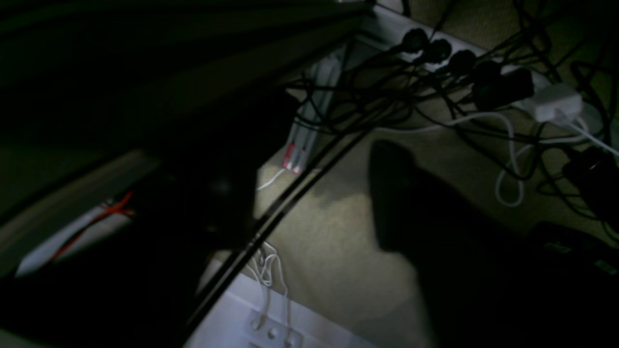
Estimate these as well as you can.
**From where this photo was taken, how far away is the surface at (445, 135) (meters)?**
0.428 m.

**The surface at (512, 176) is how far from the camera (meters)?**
0.428 m.

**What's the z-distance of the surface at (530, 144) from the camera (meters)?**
0.401 m.

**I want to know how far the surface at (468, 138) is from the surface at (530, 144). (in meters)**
0.087 m.

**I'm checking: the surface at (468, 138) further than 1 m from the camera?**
No.

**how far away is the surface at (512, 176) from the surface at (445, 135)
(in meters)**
0.130 m.

